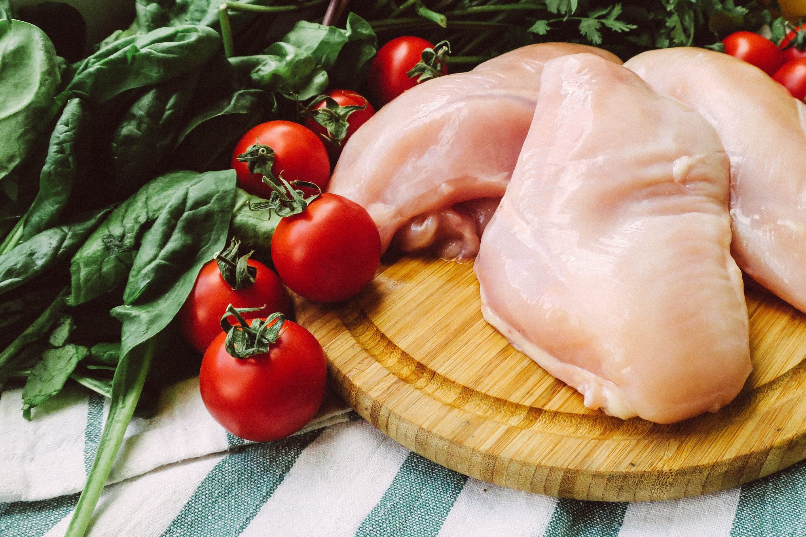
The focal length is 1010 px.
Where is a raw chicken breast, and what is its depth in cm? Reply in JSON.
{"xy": [618, 249], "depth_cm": 36.0}
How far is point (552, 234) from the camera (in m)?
0.370
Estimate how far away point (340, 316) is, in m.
0.395
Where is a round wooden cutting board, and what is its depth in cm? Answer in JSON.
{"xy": [550, 425], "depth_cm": 35.5}
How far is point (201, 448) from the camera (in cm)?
36.0
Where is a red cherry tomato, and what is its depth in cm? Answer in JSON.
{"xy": [266, 385], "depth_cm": 34.3}
